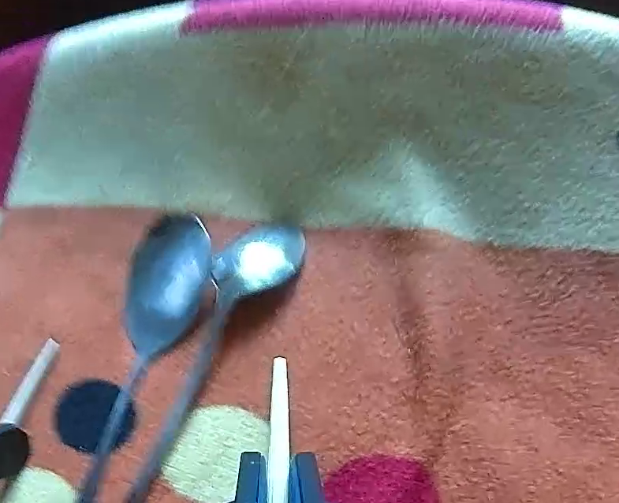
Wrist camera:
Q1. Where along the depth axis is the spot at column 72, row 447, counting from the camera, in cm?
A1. The spot at column 72, row 447 sits about 14.3 centimeters away.

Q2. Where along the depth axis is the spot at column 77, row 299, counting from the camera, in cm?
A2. The spot at column 77, row 299 sits about 18.2 centimeters away.

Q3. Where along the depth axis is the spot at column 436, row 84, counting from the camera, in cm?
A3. The spot at column 436, row 84 sits about 16.8 centimeters away.

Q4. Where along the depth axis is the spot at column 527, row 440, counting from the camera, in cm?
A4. The spot at column 527, row 440 sits about 12.0 centimeters away.

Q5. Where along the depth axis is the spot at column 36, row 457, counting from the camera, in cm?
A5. The spot at column 36, row 457 sits about 14.2 centimeters away.

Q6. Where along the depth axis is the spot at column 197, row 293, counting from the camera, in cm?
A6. The spot at column 197, row 293 sits about 16.3 centimeters away.

